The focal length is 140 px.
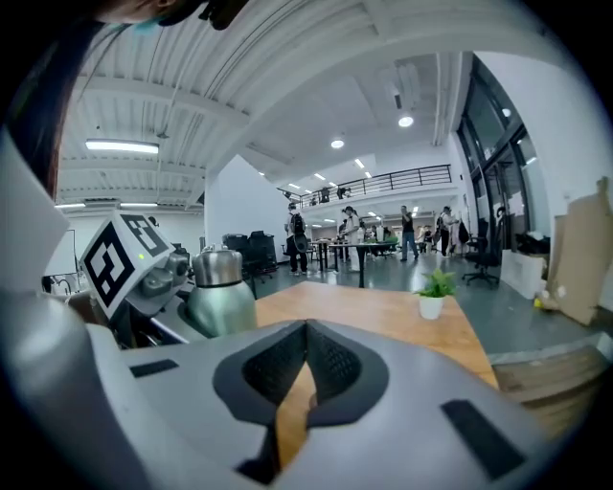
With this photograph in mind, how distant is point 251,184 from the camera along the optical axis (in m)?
3.177

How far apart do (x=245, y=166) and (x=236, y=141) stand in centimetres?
155.3

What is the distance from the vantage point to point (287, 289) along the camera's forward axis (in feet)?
3.143

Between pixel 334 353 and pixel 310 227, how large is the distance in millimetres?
5753

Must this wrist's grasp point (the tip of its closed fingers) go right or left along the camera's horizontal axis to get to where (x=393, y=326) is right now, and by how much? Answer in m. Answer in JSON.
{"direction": "right", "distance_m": 0.314}

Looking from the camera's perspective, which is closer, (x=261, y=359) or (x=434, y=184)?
(x=261, y=359)

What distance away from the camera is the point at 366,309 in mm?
596

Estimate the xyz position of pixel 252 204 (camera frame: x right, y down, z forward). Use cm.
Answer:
(-131.5, -103.4, 324.3)

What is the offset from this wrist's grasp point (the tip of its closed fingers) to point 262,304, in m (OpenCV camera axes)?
(-0.229, 0.249, 0.610)

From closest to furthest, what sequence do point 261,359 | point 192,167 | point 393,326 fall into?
point 261,359 < point 393,326 < point 192,167

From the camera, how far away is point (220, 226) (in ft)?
8.585

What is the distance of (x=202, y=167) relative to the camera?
2.262m

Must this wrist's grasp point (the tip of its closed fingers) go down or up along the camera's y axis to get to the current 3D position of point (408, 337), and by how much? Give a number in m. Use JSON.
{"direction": "down", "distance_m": 0.234}

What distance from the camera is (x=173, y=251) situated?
0.417ft

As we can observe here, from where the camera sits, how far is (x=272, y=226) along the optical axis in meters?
3.831

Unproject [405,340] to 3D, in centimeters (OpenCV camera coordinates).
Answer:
(30.7, 29.0, 35.5)

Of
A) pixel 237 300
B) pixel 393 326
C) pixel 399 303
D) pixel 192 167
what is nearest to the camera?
pixel 237 300

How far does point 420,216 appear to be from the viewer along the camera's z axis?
453.8cm

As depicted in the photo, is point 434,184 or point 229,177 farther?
point 434,184

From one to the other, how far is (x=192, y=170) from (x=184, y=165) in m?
0.188

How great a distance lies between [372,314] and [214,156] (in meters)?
3.057

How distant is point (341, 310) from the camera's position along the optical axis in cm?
61.8

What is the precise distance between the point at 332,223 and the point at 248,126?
4489mm

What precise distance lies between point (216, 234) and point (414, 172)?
243.14 inches

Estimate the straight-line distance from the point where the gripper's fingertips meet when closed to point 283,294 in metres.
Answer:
0.815

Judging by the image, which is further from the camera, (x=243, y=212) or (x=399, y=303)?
(x=243, y=212)

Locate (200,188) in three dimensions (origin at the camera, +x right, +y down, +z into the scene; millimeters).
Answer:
(-2517, -1407, 2808)
